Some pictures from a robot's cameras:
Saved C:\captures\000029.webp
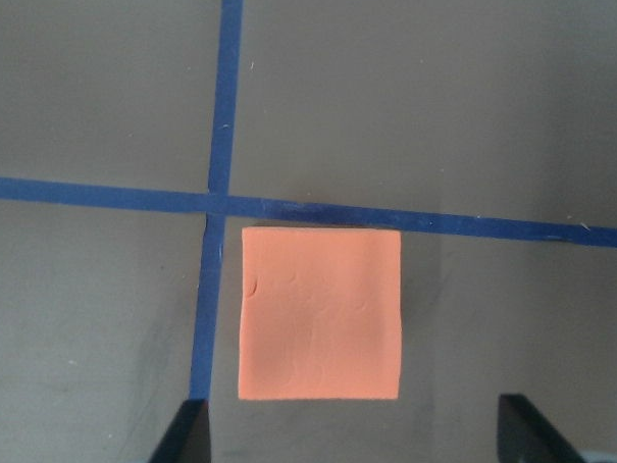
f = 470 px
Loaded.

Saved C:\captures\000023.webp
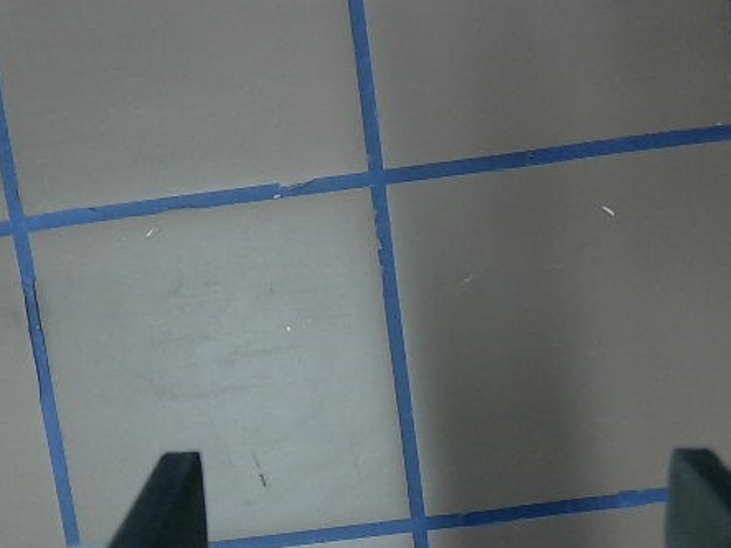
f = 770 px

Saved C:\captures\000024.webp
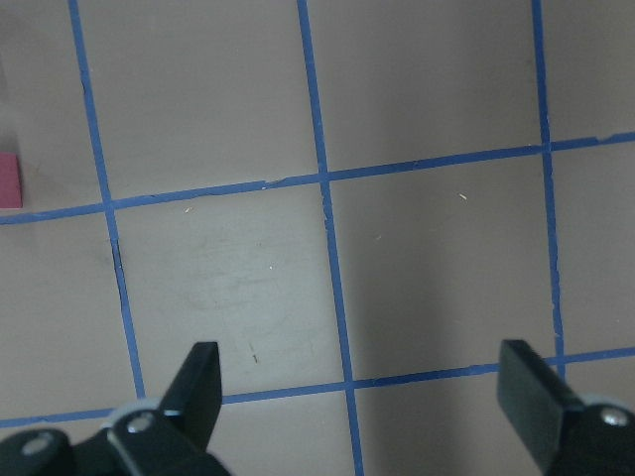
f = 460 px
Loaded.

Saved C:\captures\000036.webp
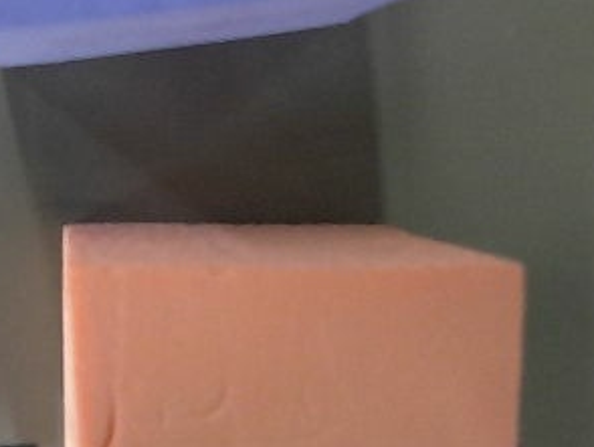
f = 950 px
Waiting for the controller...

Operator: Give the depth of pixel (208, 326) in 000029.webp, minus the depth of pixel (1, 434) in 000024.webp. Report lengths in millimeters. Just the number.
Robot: -318
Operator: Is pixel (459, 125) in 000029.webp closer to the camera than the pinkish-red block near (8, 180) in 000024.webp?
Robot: yes
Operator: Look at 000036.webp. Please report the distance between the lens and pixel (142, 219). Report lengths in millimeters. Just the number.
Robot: 174
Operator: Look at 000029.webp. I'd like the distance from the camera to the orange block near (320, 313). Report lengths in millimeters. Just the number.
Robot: 168
